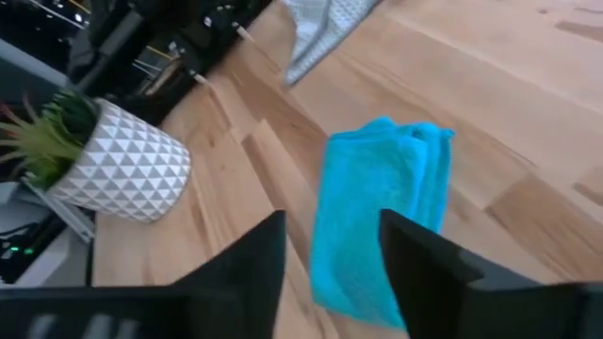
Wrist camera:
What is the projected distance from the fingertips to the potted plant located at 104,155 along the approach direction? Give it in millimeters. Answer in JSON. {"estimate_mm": 210}
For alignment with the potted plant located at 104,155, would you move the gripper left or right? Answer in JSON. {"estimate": "left"}
